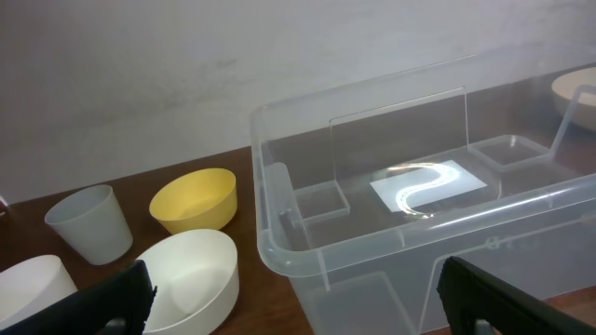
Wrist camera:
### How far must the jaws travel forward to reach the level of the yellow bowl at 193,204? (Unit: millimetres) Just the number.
305

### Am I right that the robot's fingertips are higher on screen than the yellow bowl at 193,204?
no

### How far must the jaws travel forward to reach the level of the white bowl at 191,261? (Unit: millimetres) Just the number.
187

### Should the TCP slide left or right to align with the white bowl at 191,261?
left

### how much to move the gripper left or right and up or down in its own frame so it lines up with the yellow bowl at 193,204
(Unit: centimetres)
15.6 left, then 17.1 down

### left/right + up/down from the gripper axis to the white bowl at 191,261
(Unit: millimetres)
121 left, then 171 down

